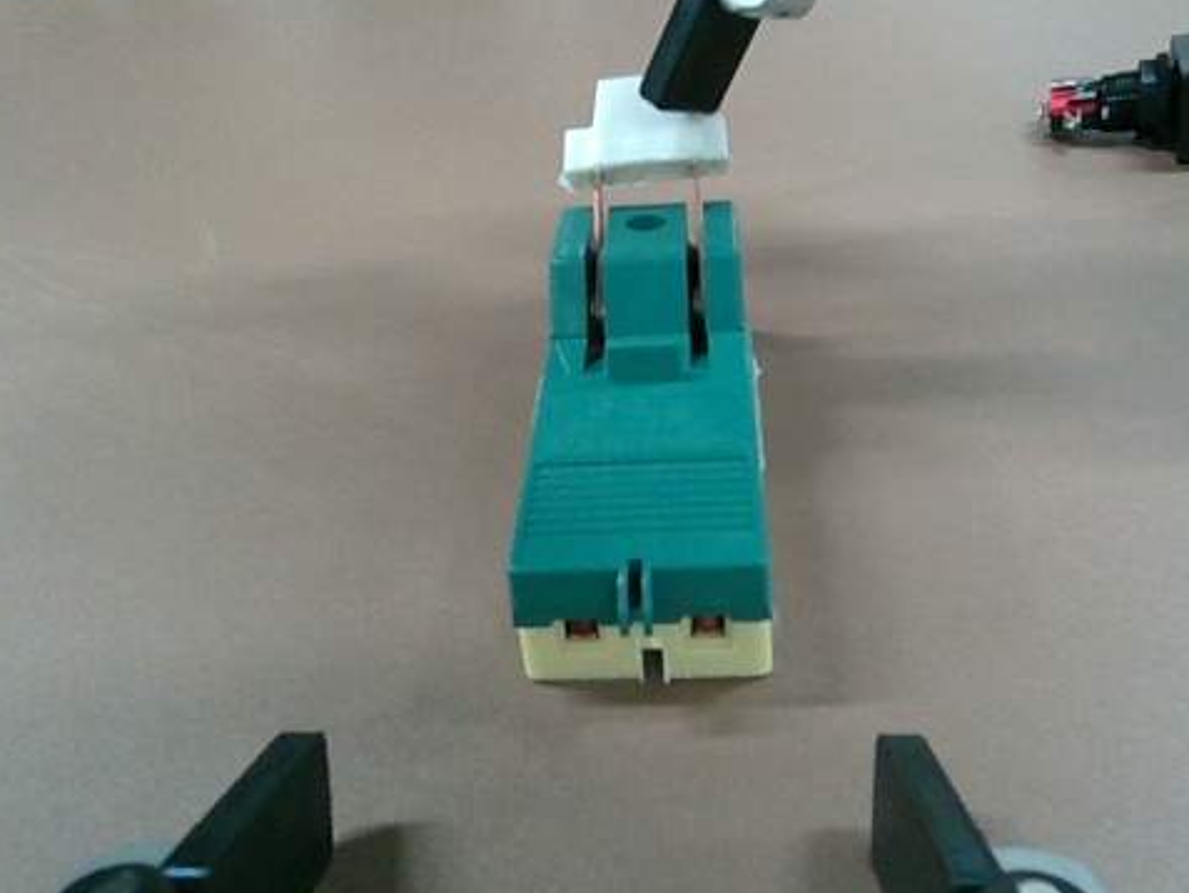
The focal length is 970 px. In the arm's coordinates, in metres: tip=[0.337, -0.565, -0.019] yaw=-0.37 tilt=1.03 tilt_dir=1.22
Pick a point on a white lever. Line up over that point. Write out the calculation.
White lever: pixel (649, 138)
Spot straight below the gripper: (600, 795)
Offset right in the image ≈ 0.012 m
Offset up in the image ≈ 0.128 m
Image right, in the arm's axes = (cos(yaw), sin(yaw)) = (cos(-0.37), sin(-0.37)) = (0.932, -0.362)
Image up, in the arm's axes = (-sin(yaw), cos(yaw)) = (0.362, 0.932)
Move = offset right × image right + offset up × image up = 0.012 × (0.932, -0.362) + 0.128 × (0.362, 0.932) = (0.058, 0.115) m
Goal = tip + move = (0.337, -0.565) + (0.058, 0.115) = (0.395, -0.450) m
Length of the move = √(0.058² + 0.115²) = 0.129 m
Lined up to begin with (within 0.02 m)? 0.129 ≥ 0.02, so no
